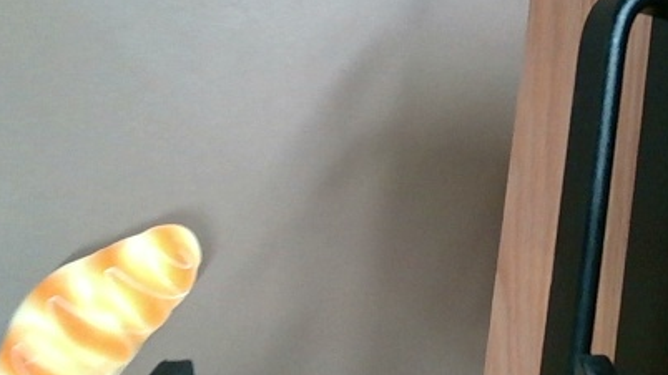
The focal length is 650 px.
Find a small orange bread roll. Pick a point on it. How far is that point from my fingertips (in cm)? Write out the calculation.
Where the fingertips would meet: at (380, 338), depth ≈ 16.3 cm
Small orange bread roll: at (83, 329), depth ≈ 34.6 cm
Forward = object depth − fingertip depth = 34.6 − 16.3 = 18.3 cm
Right of the fingertips ≈ -17.4 cm
Down from the fingertips ≈ 5.4 cm
Straight-line distance = √(forward² + right² + down²) = √(18.3² + (-17.4)² + 5.4²) = 25.8 cm
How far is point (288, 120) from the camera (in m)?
0.399
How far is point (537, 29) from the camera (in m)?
0.278
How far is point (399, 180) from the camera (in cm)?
42.6
